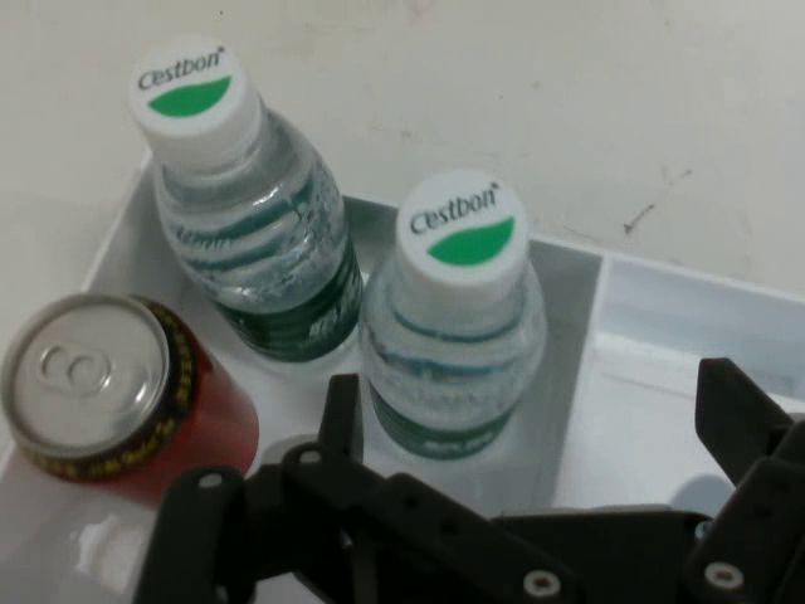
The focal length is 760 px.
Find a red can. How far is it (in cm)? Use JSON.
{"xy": [108, 391], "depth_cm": 23.8}
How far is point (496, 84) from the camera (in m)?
0.41
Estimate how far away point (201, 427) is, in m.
0.26
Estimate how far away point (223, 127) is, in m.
0.19
